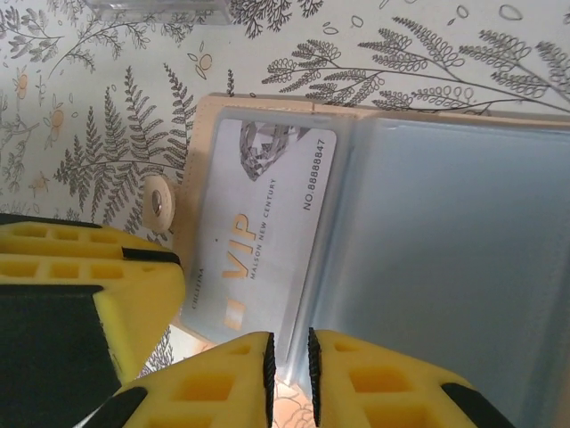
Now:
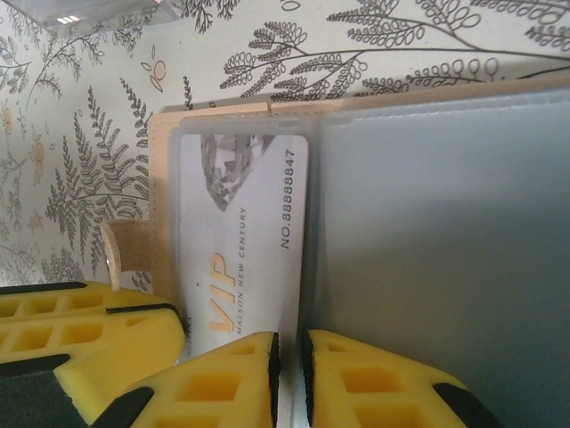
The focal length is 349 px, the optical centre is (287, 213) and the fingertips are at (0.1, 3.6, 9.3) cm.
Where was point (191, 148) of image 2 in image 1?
[231, 130]
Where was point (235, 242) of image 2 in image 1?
[261, 205]
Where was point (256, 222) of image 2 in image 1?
[283, 190]
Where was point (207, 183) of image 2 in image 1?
[242, 158]
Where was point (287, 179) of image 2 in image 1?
[316, 160]
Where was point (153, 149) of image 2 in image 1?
[198, 124]
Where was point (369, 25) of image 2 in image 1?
[388, 54]
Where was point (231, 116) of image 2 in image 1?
[276, 109]
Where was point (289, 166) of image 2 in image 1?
[319, 151]
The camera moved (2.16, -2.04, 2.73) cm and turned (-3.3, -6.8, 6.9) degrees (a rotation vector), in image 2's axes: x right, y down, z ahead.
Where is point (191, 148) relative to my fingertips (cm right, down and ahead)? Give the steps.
Match in image 1: (231, 130)
Lens distortion: small
Corrected for the turn = (231, 130) rotated by (3.3, 6.8, -6.9) degrees = (262, 115)
Disparity in x = 262 - 191 = 71 px
Pixels from centre = 262 - 287 = -25 px
Depth = (focal length * move right - pixels from centre * move ahead) / disparity = (349 * 2.16 - (-25) * 2.73) / 71 = (753.84 - (-68.25)) / 71 = 822.09 / 71 = 11.6 cm
Right of the camera = (x - centre x) * depth / focal length = (191 - 287) * 11.6 / 349 = -3.2 cm
Down from the camera = (y - centre y) * depth / focal length = (148 - 213) * 11.6 / 349 = -2.2 cm
From the fingertips = (right, down, depth) - fingertips = (-3.2, -2.2, 11.6) - (0.1, 3.6, 9.3) = (-3.3, -5.8, 2.3) cm
Between the fingers? no
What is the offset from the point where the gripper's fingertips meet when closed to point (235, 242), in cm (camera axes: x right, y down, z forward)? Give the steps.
Match in image 1: (261, 205)
Lens distortion: small
Corrected for the turn = (261, 205) rotated by (3.3, 6.8, -6.9) degrees = (300, 186)
Disparity in x = 300 - 235 = 65 px
Pixels from centre = 300 - 287 = 13 px
Depth = (focal length * move right - pixels from centre * move ahead) / disparity = (349 * 2.16 - 13 * 2.73) / 65 = (753.84 - 35.49) / 65 = 718.35 / 65 = 11.1 cm
Right of the camera = (x - centre x) * depth / focal length = (235 - 287) * 11.1 / 349 = -1.7 cm
Down from the camera = (y - centre y) * depth / focal length = (242 - 213) * 11.1 / 349 = 0.9 cm
From the fingertips = (right, down, depth) - fingertips = (-1.7, 0.9, 11.1) - (0.1, 3.6, 9.3) = (-1.8, -2.7, 1.8) cm
Between the fingers? no
